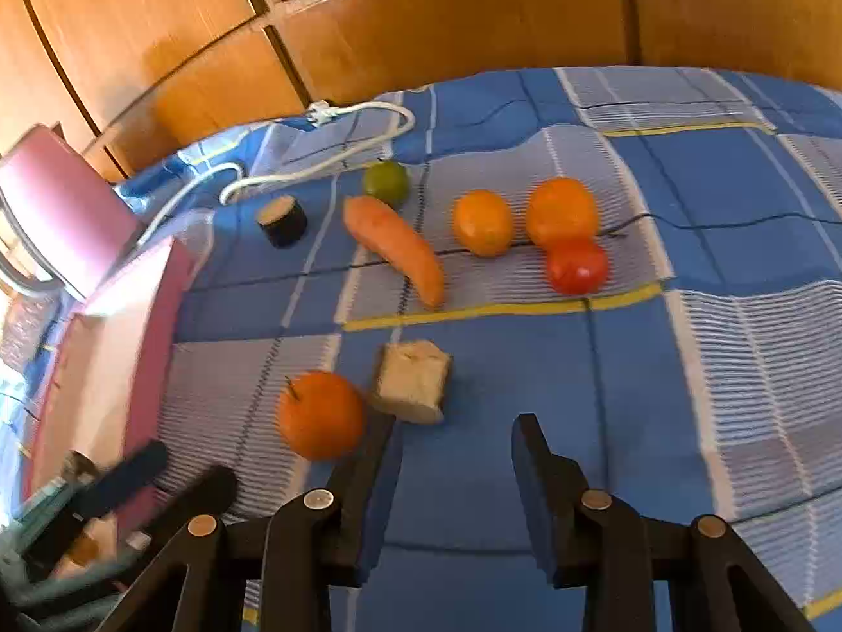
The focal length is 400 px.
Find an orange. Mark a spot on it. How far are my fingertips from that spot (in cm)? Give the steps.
Where the fingertips would meet: pixel (459, 426), depth ≈ 12.9 cm
Orange: pixel (484, 225), depth ≈ 19.8 cm
Forward = object depth − fingertip depth = 19.8 − 12.9 = 6.9 cm
Right of the fingertips ≈ 1.3 cm
Down from the fingertips ≈ -8.4 cm
Distance = √(forward² + right² + down²) = √(6.9² + 1.3² + (-8.4)²) = 10.9 cm
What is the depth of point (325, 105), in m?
0.398
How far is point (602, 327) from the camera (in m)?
0.168
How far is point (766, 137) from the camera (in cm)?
21.6
